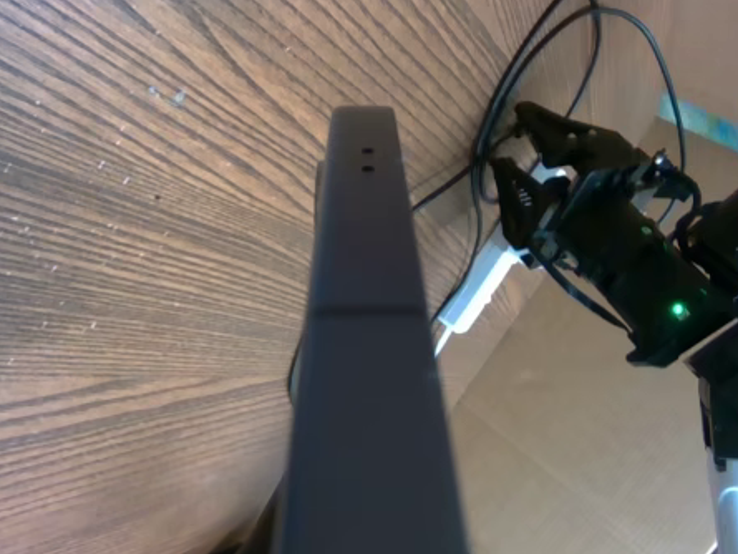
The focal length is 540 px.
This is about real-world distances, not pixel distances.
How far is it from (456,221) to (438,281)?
76mm

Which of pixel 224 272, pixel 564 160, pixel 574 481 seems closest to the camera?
pixel 224 272

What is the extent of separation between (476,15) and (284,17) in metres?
0.156

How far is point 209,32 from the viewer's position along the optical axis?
7.84 inches

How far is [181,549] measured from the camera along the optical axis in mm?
430

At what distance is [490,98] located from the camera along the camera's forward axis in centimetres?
40.3

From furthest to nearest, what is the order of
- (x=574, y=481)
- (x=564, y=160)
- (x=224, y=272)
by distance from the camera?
1. (x=574, y=481)
2. (x=564, y=160)
3. (x=224, y=272)

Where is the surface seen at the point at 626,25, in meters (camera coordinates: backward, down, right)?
(-0.536, -0.250, 0.256)

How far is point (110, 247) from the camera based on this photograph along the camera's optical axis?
219 millimetres

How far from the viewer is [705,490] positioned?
2.676ft

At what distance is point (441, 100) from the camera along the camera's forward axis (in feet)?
1.149

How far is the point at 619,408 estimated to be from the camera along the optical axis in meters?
0.878

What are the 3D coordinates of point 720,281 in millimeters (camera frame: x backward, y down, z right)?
(-341, 3, 223)

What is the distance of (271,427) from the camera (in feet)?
1.421

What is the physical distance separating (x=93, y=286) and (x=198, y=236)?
5.1cm

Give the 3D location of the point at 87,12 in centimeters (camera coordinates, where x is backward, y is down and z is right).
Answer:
(-16.4, -8.2, -8.7)

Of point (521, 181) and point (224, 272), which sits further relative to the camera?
point (521, 181)

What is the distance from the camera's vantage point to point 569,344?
0.923 m

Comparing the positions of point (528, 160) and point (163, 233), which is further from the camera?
point (528, 160)

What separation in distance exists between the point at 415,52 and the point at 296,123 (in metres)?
0.089

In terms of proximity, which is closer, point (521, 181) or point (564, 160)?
point (564, 160)

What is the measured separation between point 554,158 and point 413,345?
0.359m
